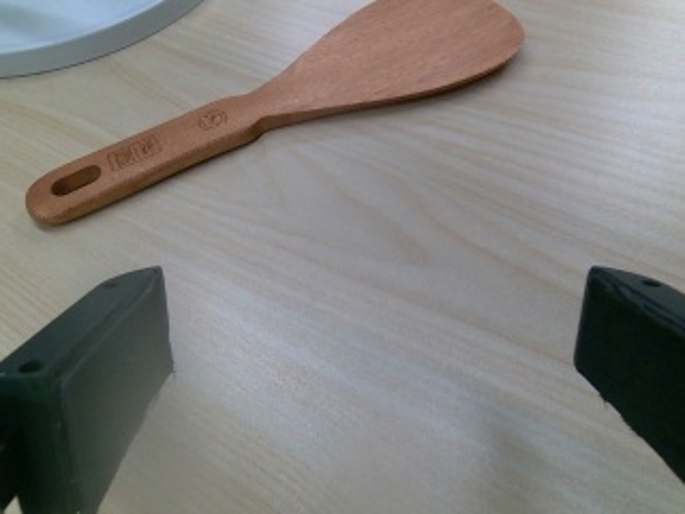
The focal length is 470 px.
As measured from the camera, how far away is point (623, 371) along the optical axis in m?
0.083

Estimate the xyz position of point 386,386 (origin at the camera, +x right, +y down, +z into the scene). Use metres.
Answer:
(0.012, 0.037, 0.132)

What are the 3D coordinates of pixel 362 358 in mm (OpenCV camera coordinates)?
(6, 30, 137)

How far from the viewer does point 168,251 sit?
16.2cm

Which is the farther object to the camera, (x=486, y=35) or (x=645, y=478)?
(x=486, y=35)

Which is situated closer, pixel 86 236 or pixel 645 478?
pixel 645 478

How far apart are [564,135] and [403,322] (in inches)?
3.99

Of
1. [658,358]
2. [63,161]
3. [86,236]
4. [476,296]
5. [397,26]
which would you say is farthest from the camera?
[397,26]

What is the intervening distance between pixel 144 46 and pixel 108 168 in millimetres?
94

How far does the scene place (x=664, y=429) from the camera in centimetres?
7.6

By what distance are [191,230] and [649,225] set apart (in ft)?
0.515

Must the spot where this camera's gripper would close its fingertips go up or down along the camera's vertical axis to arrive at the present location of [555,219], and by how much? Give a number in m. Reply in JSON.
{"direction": "up", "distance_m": 0.021}

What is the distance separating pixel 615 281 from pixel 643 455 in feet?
0.209

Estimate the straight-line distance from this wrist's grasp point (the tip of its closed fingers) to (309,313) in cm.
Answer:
3.8

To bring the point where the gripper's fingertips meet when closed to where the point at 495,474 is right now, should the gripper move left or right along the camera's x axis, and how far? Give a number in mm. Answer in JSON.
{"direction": "right", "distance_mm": 33}

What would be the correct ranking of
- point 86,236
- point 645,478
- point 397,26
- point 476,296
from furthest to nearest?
1. point 397,26
2. point 86,236
3. point 476,296
4. point 645,478

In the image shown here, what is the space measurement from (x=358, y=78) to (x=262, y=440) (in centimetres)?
14.7

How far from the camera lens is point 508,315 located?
14.2cm

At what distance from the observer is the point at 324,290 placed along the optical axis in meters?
0.150

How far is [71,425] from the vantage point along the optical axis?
2.36 inches

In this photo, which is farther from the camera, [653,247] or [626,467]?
[653,247]

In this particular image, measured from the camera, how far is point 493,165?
17.4cm

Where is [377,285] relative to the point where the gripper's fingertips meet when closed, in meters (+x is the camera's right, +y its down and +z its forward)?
(0.005, 0.001, 0.037)

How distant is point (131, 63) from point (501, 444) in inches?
9.02

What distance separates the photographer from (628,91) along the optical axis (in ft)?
0.629

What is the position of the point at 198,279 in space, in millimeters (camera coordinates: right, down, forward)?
(-49, 8, 155)

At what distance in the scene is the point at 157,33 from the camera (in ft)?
0.780
